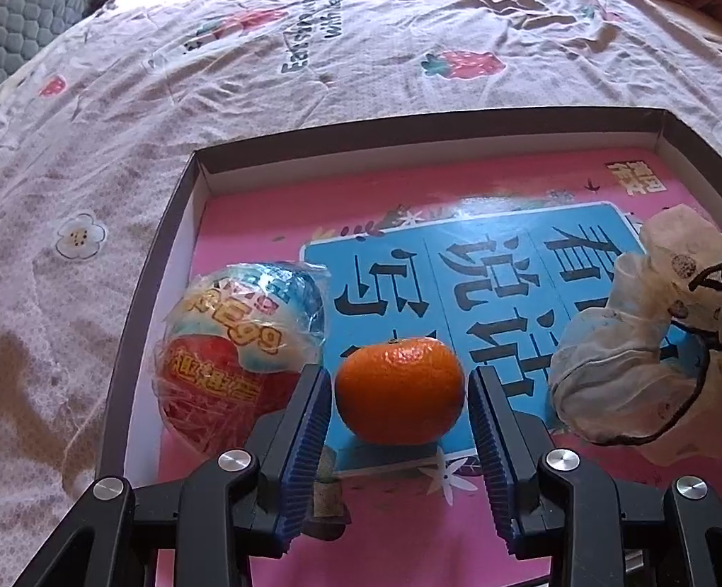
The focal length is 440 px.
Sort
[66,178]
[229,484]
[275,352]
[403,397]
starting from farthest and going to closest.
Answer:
[66,178]
[275,352]
[403,397]
[229,484]

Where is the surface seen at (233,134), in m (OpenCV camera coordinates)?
(-0.091, -0.109, 0.282)

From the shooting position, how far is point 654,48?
343 mm

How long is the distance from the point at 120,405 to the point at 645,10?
2.232ft

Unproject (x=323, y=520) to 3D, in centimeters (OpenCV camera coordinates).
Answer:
(-1.4, 7.3, 12.7)

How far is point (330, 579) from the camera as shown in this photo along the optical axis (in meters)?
0.115

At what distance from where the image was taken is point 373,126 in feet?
0.742

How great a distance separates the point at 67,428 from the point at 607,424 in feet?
0.695

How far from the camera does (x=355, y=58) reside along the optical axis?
0.334 meters

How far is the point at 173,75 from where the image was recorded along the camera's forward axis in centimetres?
34.1

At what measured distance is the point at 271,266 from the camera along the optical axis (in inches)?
5.76

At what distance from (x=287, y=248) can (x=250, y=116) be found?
0.143 meters

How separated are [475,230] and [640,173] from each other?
119 millimetres

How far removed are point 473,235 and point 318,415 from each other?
5.00 inches

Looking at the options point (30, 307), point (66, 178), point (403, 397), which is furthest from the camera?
point (66, 178)

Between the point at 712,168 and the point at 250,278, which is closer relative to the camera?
the point at 250,278

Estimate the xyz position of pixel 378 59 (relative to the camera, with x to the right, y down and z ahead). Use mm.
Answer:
(11, -196, 330)

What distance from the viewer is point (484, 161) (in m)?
0.233

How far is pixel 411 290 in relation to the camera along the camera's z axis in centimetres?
18.3

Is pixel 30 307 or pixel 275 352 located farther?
pixel 30 307

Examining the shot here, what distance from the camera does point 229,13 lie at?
17.31 inches

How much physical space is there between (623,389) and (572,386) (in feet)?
0.054

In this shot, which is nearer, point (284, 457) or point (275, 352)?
point (284, 457)
